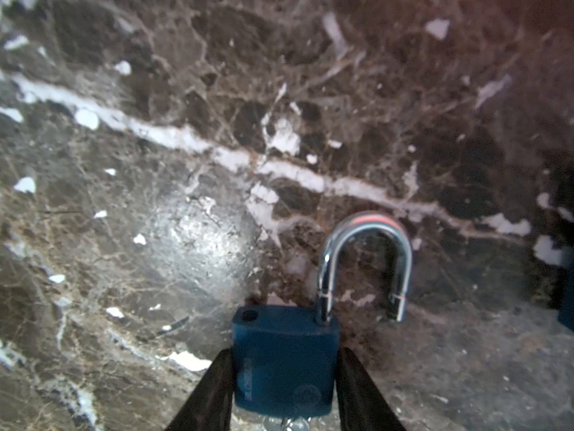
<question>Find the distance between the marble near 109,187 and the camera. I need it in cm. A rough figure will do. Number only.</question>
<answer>9</answer>
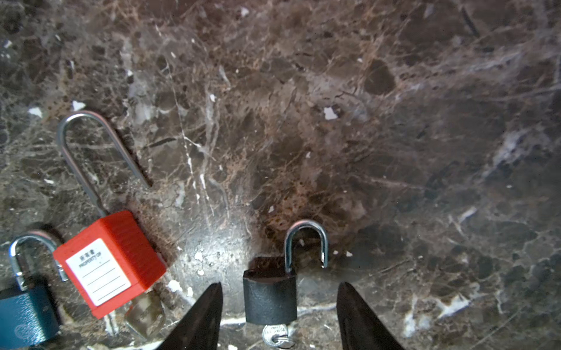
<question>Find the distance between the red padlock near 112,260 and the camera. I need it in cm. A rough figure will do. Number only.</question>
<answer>11</answer>
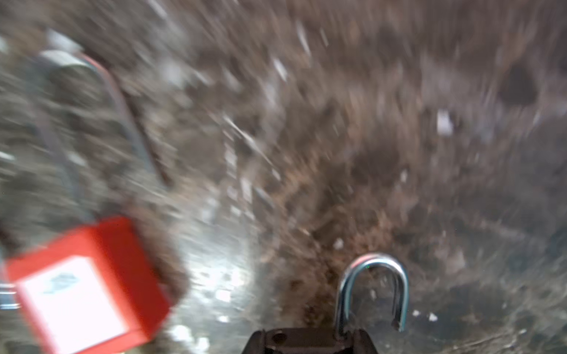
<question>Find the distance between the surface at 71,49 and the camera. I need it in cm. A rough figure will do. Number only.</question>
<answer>11</answer>
